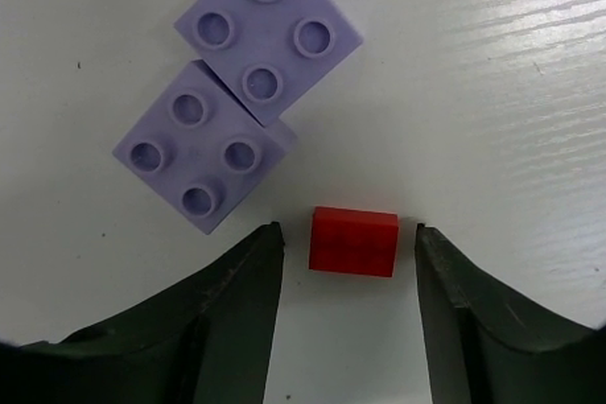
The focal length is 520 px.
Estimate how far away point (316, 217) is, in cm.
14.3
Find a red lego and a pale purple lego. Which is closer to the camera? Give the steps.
Red lego: at (353, 240), depth ≈ 14.4 cm
Pale purple lego: at (267, 29), depth ≈ 11.8 cm
Comparison: 11.8 < 14.4
Answer: pale purple lego
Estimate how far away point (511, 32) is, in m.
0.136
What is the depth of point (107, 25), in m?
0.135
